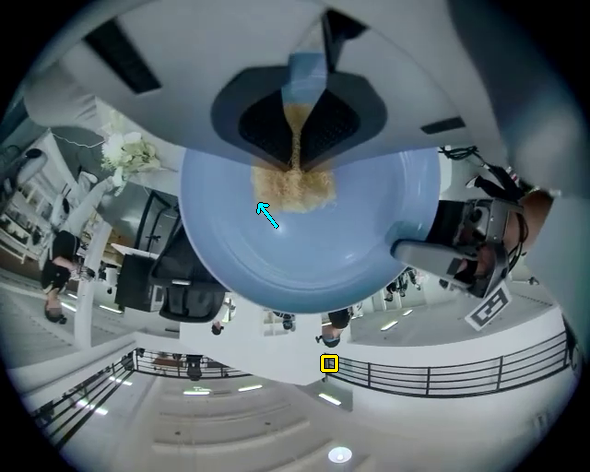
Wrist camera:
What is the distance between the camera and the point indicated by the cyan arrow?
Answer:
approx. 0.11 m
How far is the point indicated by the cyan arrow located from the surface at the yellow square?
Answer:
approx. 5.05 m
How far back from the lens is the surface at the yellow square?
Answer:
approx. 3.30 m
